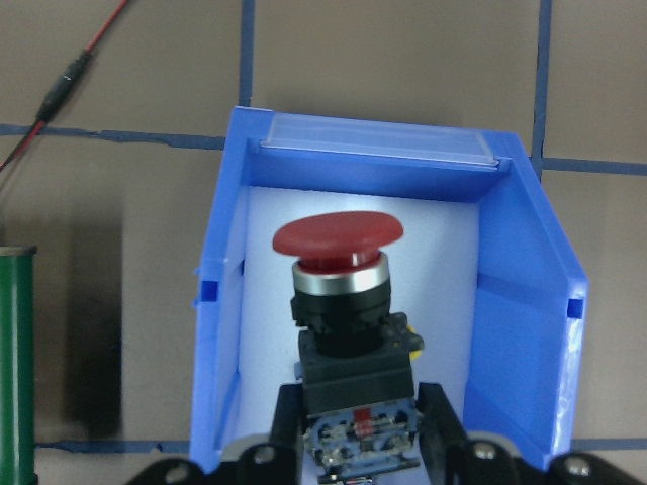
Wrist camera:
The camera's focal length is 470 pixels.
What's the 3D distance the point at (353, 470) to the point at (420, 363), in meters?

About 0.215 meters, straight-line.

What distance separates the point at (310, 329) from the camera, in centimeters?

Looks like 14.8 centimeters.

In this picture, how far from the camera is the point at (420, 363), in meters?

Depth: 0.352 meters.

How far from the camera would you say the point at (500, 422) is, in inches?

Looks like 12.1 inches.

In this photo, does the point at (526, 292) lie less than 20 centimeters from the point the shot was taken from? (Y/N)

N

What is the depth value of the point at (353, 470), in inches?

Maybe 5.8 inches.

